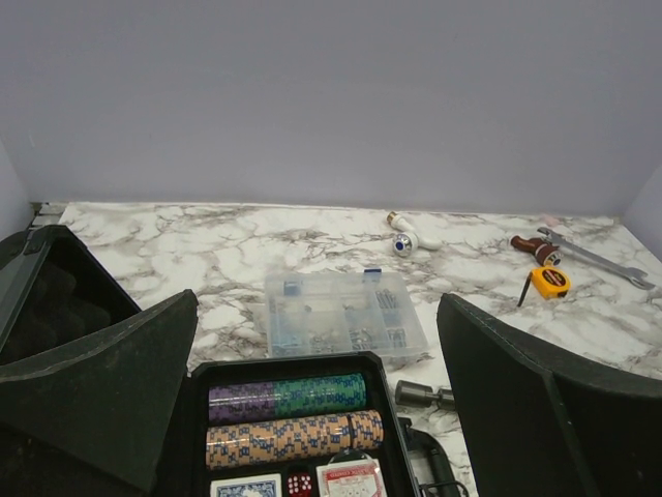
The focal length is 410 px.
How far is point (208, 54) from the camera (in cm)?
56.5
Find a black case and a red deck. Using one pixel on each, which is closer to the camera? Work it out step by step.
Black case: pixel (280, 364), depth ≈ 45.9 cm
Red deck: pixel (351, 481), depth ≈ 39.3 cm
Depths: 39.3 < 45.9
Closer: red deck
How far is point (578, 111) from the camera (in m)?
0.702
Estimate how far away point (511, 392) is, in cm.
8.9
